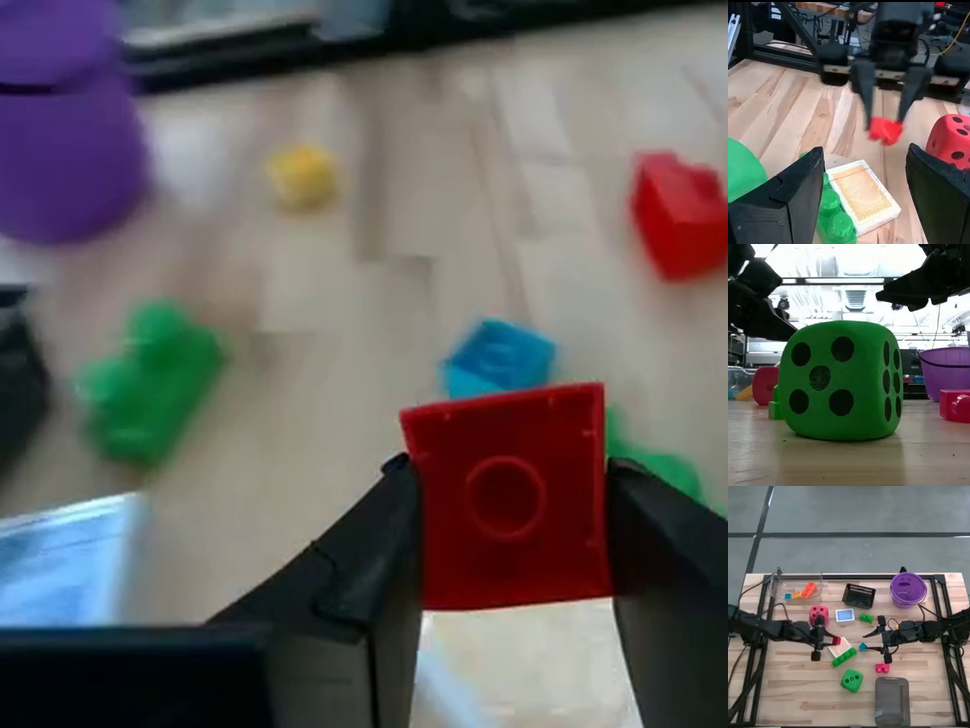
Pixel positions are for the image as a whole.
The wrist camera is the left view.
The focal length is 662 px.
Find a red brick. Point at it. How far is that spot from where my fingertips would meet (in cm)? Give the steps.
Where the fingertips would meet: at (516, 488), depth ≈ 11.0 cm
Red brick: at (507, 495), depth ≈ 9.6 cm
Ahead = object depth - fingertip depth = 9.6 - 11.0 = -1.4 cm
Right of the fingertips ≈ -0.3 cm
Down from the fingertips ≈ -0.1 cm
Straight-line distance = sqrt(ahead^2 + right^2 + down^2) = sqrt((-1.4)^2 + (-0.3)^2 + (-0.1)^2) = 1.4 cm
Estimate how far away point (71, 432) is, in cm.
28.6
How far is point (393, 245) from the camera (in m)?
0.35
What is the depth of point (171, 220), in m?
0.40
